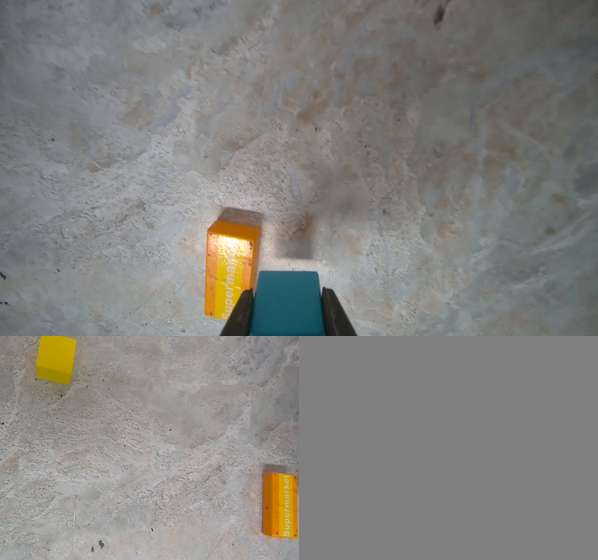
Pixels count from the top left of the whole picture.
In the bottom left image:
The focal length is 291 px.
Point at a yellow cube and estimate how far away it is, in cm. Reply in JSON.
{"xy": [56, 357], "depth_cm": 24.6}
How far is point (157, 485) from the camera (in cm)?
28.0
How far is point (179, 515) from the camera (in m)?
0.281
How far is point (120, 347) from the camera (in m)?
0.289
